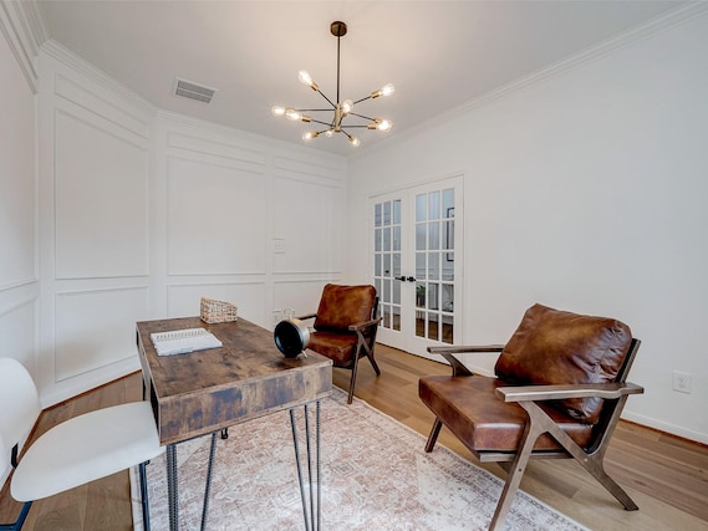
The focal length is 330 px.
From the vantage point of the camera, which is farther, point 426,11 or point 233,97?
point 233,97

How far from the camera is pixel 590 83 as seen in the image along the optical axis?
8.35 ft

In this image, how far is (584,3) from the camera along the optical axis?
2.06m

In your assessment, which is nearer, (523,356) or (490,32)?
(523,356)

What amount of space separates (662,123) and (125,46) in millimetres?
3948

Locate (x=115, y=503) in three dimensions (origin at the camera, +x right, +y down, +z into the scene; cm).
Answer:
(-114, 113, 156)

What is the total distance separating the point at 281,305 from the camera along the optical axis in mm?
4563

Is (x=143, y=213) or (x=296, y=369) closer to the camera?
(x=296, y=369)

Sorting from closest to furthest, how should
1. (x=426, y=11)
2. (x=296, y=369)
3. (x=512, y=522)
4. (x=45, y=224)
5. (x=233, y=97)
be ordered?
1. (x=296, y=369)
2. (x=512, y=522)
3. (x=426, y=11)
4. (x=45, y=224)
5. (x=233, y=97)

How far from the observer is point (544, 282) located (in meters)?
2.81

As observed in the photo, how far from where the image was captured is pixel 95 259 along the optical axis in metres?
2.89

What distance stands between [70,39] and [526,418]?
12.7ft

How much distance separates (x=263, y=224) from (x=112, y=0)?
8.44ft

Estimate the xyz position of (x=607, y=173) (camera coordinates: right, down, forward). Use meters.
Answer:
(1.91, -0.69, 2.46)

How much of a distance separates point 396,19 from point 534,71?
140cm

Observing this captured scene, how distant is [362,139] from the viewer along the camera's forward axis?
172 inches

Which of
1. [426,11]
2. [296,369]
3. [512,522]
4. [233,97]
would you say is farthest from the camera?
[233,97]

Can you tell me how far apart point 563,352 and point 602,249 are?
134 centimetres

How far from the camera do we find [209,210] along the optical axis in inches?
154

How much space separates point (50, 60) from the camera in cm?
251

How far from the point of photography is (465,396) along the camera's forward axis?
5.44 ft

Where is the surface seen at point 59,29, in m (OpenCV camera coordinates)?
(-2.12, -1.69, 2.34)

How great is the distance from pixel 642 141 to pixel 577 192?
49 cm
